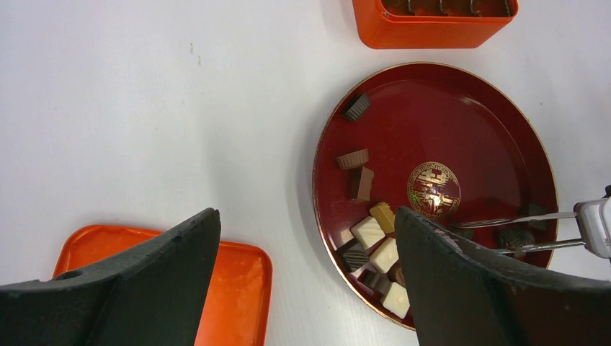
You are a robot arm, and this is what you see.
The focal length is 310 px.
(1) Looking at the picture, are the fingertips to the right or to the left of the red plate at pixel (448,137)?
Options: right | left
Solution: left
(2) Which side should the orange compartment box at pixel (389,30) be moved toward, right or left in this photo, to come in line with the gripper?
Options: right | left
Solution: left
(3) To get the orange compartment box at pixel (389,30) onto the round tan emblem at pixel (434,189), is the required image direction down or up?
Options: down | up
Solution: down
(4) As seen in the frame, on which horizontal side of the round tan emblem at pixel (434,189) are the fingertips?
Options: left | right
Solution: left
